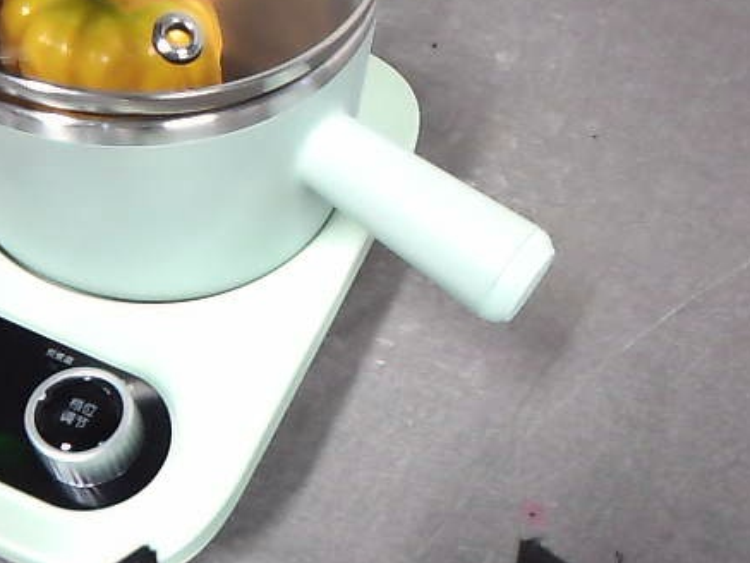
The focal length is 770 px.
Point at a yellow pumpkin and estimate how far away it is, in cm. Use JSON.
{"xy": [74, 30], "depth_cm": 27.1}
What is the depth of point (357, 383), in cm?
33.7
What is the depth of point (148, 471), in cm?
24.9
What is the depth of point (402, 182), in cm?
23.4
